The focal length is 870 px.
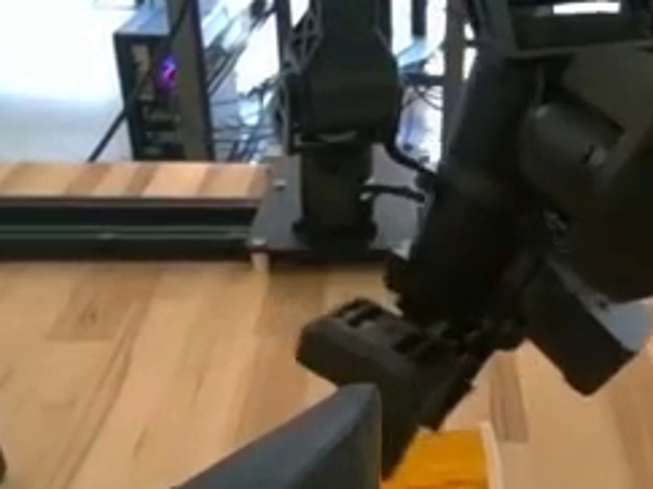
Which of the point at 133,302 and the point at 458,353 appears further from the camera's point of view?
the point at 133,302

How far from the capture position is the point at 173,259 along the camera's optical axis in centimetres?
70.1

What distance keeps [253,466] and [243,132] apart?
2.65 metres

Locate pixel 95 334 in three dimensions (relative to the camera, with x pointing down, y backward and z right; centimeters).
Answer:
(6.0, -61.6, -14.7)

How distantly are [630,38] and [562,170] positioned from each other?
6.0 centimetres

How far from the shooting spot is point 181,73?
2004 millimetres

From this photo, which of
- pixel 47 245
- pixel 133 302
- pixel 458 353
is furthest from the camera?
pixel 47 245

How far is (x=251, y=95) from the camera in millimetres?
2878

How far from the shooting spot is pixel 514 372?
544mm

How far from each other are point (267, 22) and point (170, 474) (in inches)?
110.48

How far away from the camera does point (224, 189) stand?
2.665 ft

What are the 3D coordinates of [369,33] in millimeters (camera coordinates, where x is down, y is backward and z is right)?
(-144, -608, 31)

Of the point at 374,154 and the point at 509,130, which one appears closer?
the point at 509,130

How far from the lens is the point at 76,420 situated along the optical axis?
0.54 metres

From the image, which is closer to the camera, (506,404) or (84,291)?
(506,404)

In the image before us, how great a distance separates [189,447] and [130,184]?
0.38 metres

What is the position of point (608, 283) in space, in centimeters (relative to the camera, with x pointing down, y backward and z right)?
(1.4, -29.1, 9.8)

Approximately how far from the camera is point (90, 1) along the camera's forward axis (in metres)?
4.35

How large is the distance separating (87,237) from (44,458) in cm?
23.7

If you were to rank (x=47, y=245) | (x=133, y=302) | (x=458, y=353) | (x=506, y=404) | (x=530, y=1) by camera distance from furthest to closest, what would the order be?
1. (x=47, y=245)
2. (x=133, y=302)
3. (x=506, y=404)
4. (x=458, y=353)
5. (x=530, y=1)

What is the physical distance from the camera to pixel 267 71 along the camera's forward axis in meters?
3.04

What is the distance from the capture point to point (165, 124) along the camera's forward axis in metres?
2.71

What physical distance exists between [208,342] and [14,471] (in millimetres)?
141
